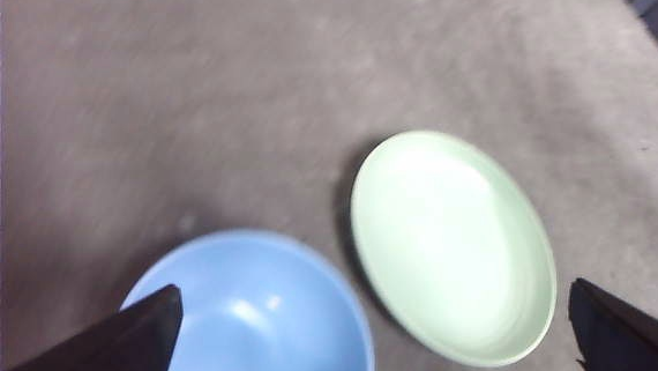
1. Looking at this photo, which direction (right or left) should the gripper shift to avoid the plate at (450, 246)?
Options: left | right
left
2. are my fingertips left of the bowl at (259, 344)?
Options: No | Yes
No
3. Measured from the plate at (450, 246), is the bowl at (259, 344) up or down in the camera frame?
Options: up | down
down
